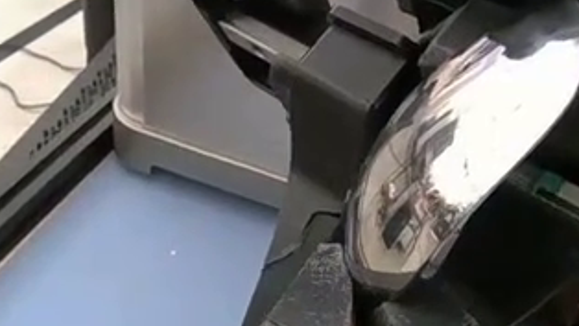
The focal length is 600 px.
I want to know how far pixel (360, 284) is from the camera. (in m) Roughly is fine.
Pixel (360, 284) is at a depth of 0.09 metres.
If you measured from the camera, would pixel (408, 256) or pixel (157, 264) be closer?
Of pixel (408, 256) and pixel (157, 264), the lower depth value goes to pixel (408, 256).
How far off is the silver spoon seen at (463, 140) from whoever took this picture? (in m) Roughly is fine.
In this image, the depth of the silver spoon seen at (463, 140) is roughly 0.09 metres.
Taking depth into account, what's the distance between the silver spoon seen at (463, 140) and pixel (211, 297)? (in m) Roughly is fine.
The straight-line distance between the silver spoon seen at (463, 140) and pixel (211, 297) is 0.22 metres.
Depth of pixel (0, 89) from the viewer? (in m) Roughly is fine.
In this image, the depth of pixel (0, 89) is roughly 1.79 metres.
